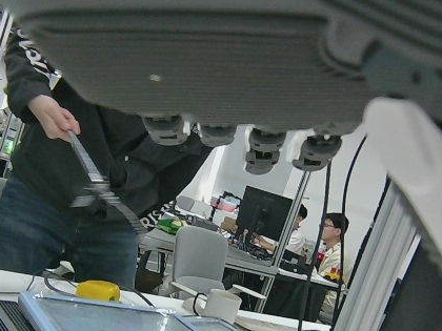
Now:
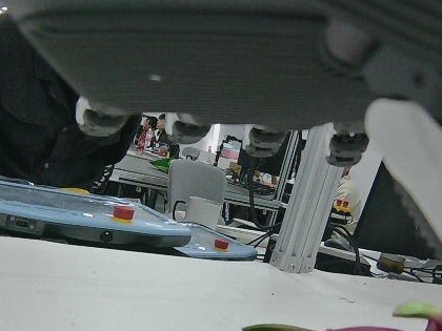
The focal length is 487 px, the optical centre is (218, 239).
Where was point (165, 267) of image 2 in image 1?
out of view
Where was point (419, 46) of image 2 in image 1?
on the gripper
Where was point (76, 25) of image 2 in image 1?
on the gripper
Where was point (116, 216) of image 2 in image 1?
out of view
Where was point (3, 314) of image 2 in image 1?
out of view
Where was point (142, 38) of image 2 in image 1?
on the gripper
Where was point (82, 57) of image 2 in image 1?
on the gripper
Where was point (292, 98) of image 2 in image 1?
on the gripper
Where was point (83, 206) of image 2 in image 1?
out of view
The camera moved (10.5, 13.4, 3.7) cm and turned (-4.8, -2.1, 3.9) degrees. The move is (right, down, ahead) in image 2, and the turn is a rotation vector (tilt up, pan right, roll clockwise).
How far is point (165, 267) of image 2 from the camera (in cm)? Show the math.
In image 1: out of view, so can't triangulate
Depth by eye: about 58.3 cm
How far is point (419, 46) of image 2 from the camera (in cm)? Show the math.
In image 1: it moves with the camera, so can't triangulate
Depth by eye: about 6.5 cm
